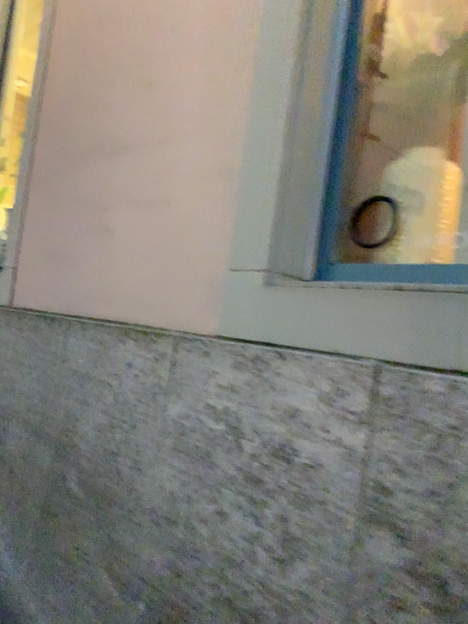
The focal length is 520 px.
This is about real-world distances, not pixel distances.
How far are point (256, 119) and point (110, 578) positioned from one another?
132 centimetres

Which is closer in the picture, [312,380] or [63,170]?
[312,380]

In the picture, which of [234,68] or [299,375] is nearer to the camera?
[299,375]

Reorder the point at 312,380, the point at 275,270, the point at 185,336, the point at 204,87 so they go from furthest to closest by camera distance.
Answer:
the point at 204,87 > the point at 185,336 > the point at 275,270 > the point at 312,380

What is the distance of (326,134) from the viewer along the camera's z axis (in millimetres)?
1350

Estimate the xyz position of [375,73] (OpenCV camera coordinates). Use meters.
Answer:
(0.38, -0.62, 1.39)

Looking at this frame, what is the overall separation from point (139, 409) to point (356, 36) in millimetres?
1185

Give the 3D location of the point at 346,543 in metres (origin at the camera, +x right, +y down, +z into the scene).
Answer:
(0.21, 0.45, 0.98)

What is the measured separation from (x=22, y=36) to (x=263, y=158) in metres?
2.56

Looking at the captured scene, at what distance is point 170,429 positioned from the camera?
1373 millimetres

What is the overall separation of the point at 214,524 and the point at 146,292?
698 millimetres

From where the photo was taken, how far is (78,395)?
1.72m

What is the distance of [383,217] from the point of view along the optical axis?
50.5 inches

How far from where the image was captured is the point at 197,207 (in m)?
1.46

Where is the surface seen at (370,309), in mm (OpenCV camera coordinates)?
(276, 9, 1035)

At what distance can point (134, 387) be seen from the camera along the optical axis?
1508mm

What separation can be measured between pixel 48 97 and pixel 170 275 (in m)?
1.28

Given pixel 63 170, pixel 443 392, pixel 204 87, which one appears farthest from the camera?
pixel 63 170

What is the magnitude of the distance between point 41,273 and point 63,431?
691 millimetres

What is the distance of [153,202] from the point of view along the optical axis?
161cm

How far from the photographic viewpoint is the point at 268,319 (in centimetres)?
122

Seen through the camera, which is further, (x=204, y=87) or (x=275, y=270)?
(x=204, y=87)

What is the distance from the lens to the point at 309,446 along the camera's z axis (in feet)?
3.50
